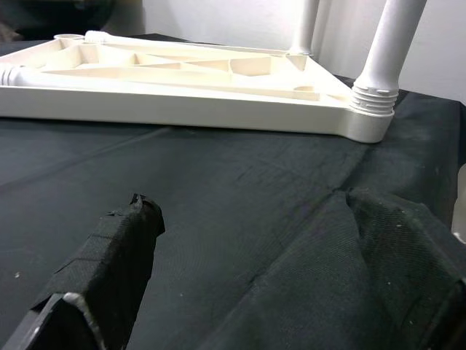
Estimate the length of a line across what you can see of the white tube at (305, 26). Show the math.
Real span ~ 3.7 cm
Endpoints: (296, 25), (314, 28)
Apparent span = sqrt((314 - 296)**2 + (28 - 25)**2) = 18 px
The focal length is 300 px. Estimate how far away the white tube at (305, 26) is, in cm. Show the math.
Depth = focal length * real span / apparent span = 300 * 3.7 / 18 = 61.7 cm
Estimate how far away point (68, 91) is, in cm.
32.0
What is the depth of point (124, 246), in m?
0.07
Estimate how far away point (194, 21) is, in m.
0.80
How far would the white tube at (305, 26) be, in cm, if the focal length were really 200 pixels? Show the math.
Depth = focal length * real span / apparent span = 200 * 3.7 / 18 = 41.1 cm
